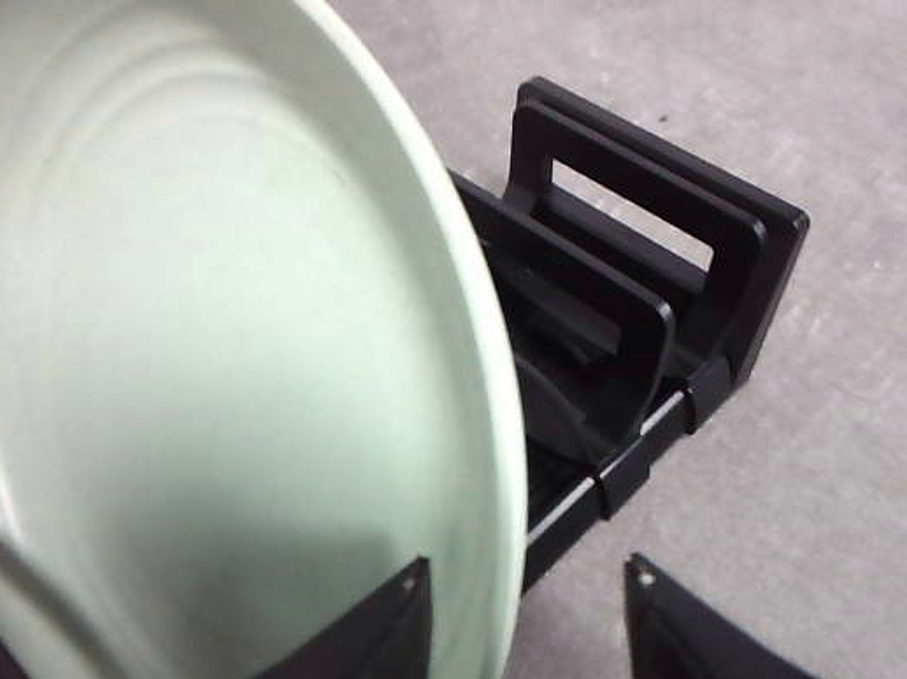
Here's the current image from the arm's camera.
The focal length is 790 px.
Do you know how far the fingertips are from the plate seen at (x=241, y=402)?
8 cm
